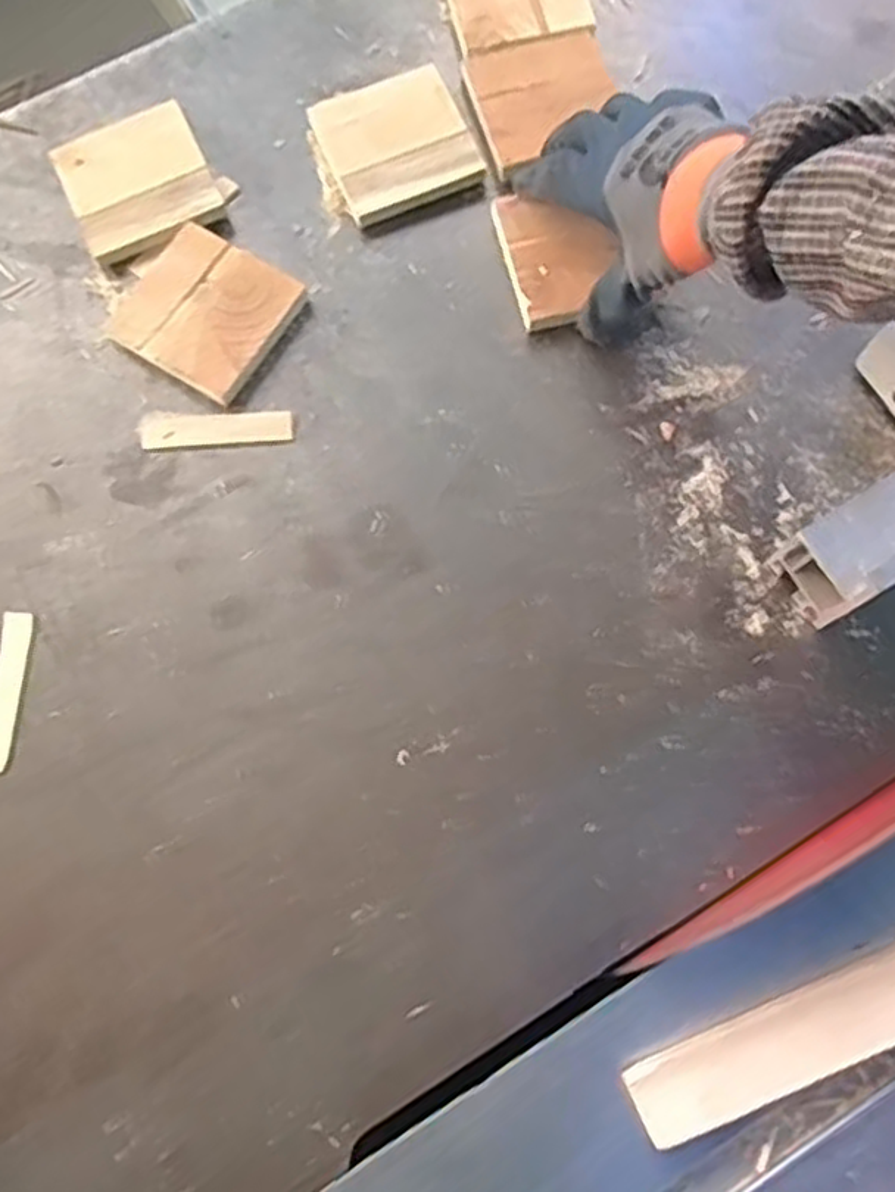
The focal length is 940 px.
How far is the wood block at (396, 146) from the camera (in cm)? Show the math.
Edges: (324, 172), (463, 117)
True size ≈ 9.6 cm
Size in the image = √((463 - 324)² + (172 - 117)²) = 149 px
Depth = focal length · true size / size in the image = 940 · 9.6 / 149 = 60.6 cm
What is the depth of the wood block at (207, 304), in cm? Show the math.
Edges: (137, 280), (267, 357)
True size ≈ 9.3 cm
Size in the image = √((267 - 137)² + (357 - 280)²) = 151 px
Depth = focal length · true size / size in the image = 940 · 9.3 / 151 = 57.9 cm
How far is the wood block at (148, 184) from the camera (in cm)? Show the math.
Edges: (71, 212), (203, 153)
True size ≈ 9.3 cm
Size in the image = √((203 - 71)² + (212 - 153)²) = 145 px
Depth = focal length · true size / size in the image = 940 · 9.3 / 145 = 60.3 cm
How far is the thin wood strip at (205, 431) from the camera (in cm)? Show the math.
Edges: (137, 432), (294, 430)
True size ≈ 9.4 cm
Size in the image = √((294 - 137)² + (432 - 430)²) = 157 px
Depth = focal length · true size / size in the image = 940 · 9.4 / 157 = 56.3 cm
